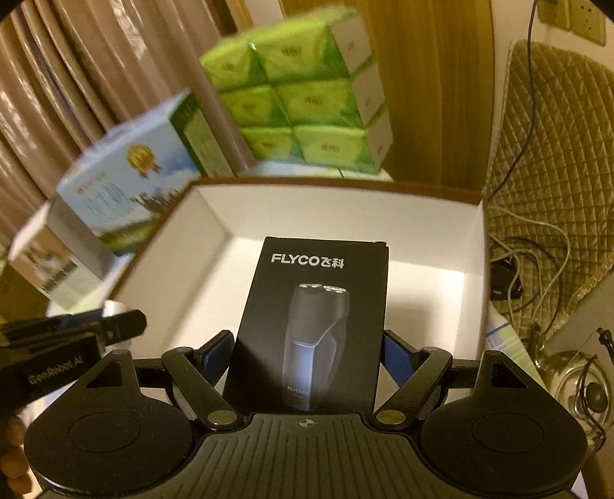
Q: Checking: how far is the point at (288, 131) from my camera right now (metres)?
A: 0.441
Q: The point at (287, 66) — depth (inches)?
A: 12.7
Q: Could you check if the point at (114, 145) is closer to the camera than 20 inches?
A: Yes
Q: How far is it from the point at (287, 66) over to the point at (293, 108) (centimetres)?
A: 7.8
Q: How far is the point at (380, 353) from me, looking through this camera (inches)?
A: 4.9
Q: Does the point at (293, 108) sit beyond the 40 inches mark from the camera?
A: No
